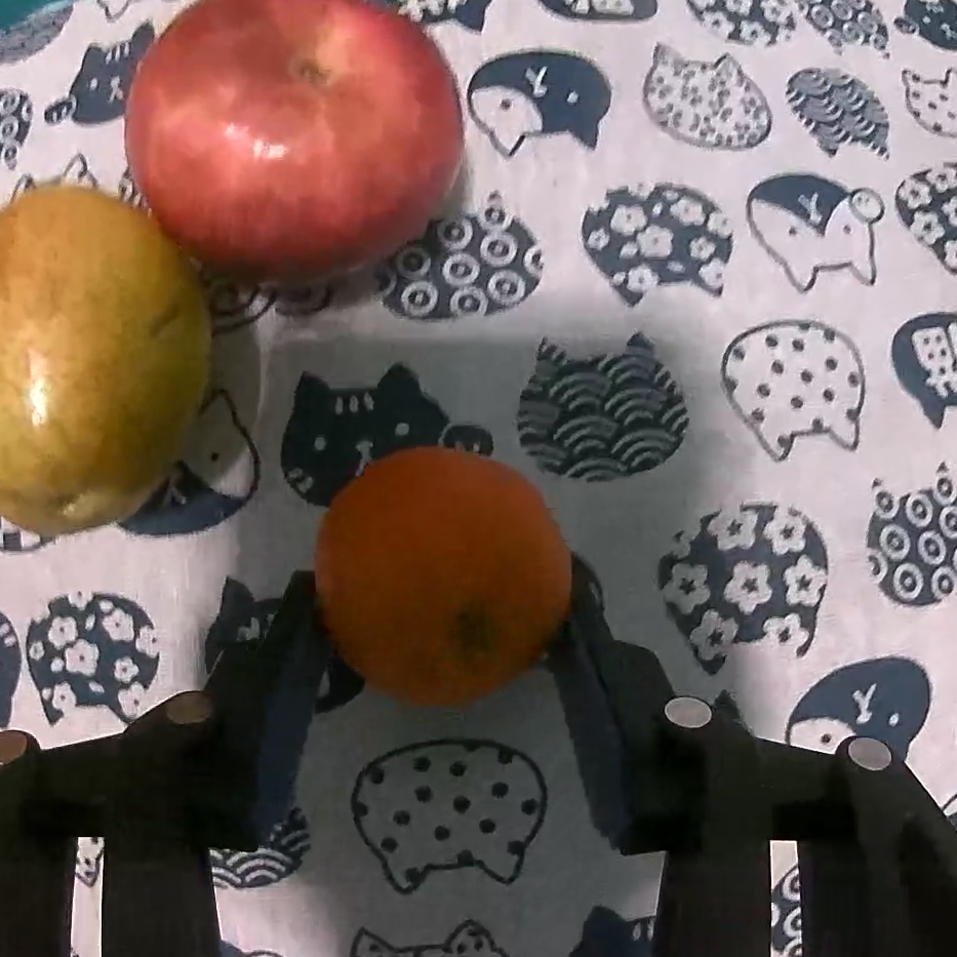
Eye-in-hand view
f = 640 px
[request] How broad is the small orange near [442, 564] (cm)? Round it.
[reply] 4 cm.
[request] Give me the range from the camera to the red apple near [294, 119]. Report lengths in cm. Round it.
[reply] 10 cm.
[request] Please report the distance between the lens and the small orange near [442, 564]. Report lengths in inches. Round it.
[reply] 4 in.
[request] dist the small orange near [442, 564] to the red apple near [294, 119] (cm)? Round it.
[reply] 8 cm.
